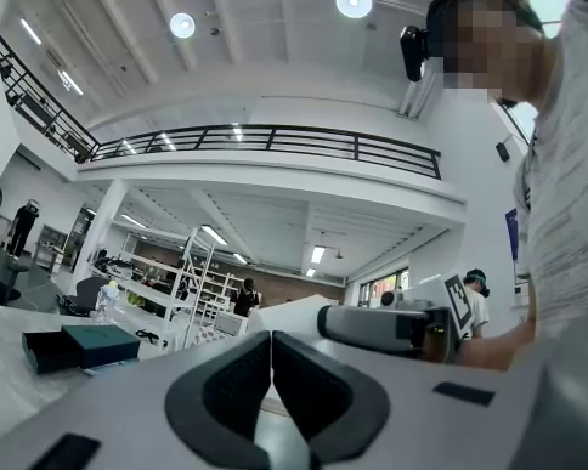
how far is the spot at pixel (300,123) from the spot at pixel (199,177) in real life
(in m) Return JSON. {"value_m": 1.98}
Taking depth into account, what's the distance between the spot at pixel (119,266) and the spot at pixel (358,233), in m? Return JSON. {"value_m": 4.26}
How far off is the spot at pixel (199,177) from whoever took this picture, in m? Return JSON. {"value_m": 2.26}
